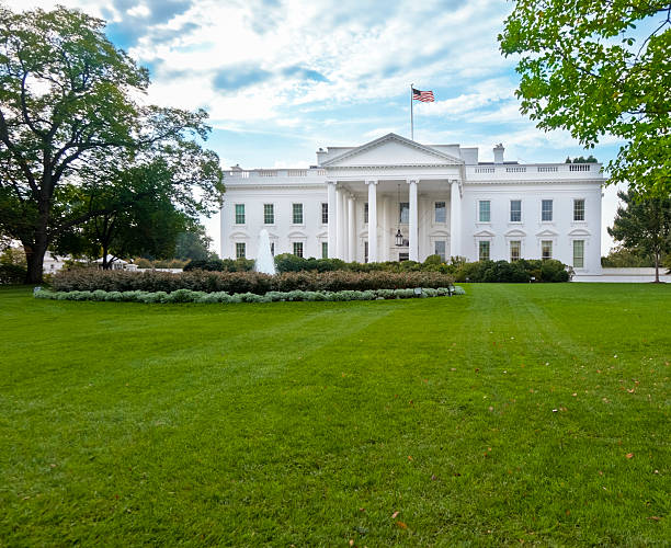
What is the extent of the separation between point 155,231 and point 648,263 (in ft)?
154

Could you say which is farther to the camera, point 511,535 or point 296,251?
point 296,251

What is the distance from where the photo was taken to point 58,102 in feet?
76.5

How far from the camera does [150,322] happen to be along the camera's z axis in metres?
10.6

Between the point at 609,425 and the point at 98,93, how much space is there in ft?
88.3

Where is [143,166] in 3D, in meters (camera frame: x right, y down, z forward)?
(-11.92, -6.69, 26.86)

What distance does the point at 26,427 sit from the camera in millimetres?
3928

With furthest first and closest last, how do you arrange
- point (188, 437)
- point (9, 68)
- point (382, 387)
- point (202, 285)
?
point (9, 68) > point (202, 285) > point (382, 387) > point (188, 437)

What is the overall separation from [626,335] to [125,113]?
27008 mm

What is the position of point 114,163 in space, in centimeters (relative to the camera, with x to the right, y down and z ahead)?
(-1355, -676, 2658)

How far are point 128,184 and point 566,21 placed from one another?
24776 mm

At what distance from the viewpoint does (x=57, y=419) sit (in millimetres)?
4152

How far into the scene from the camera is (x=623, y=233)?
105ft

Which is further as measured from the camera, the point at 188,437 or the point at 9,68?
the point at 9,68

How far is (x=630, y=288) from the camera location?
66.6 ft

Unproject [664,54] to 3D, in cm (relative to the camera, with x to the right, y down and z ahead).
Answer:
(558, -372, 734)

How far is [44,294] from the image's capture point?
16.4m

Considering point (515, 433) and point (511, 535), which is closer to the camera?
point (511, 535)

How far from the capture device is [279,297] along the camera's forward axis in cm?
1488

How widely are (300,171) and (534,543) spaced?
1564 inches

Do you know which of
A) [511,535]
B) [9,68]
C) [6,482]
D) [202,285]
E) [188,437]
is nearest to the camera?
[511,535]

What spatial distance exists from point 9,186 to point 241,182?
19.3m

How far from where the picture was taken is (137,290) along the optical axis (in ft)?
50.7
